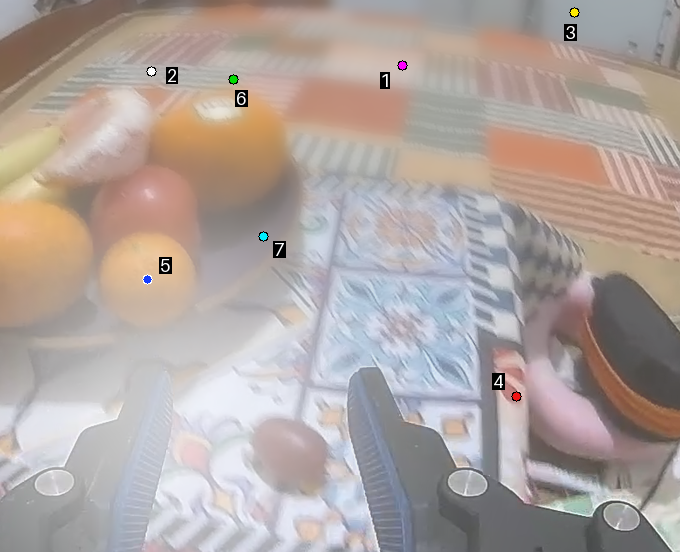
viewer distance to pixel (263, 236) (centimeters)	23.3
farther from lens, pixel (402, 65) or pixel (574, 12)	pixel (574, 12)
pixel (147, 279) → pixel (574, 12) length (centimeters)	213.9
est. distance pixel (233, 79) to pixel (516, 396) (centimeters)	82.2
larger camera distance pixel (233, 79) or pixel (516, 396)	pixel (233, 79)
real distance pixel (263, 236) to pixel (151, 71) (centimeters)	83.9
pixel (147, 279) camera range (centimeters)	16.9
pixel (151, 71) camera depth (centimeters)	91.2
